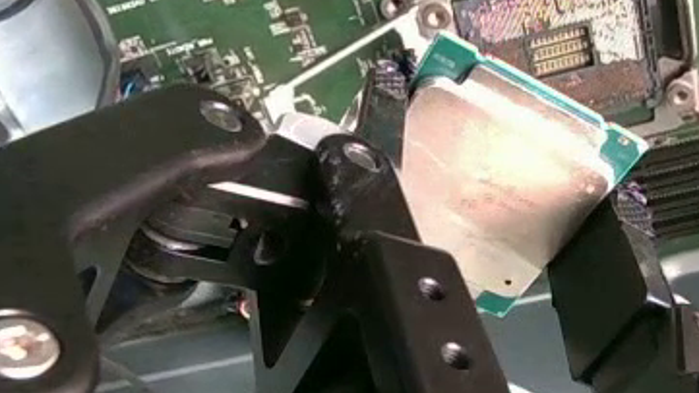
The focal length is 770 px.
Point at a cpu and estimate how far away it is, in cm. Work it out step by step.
Location: (514, 165)
Edge pixels: (413, 92), (572, 231)
Span in pixels = sqrt((572 - 413)**2 + (231 - 92)**2) = 211 px
Physical span ~ 4.1 cm
Depth = focal length * physical span / span in pixels = 770 * 4.1 / 211 = 15.0 cm
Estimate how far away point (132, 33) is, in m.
0.247
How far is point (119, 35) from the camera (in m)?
0.247
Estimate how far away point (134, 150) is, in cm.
9.3
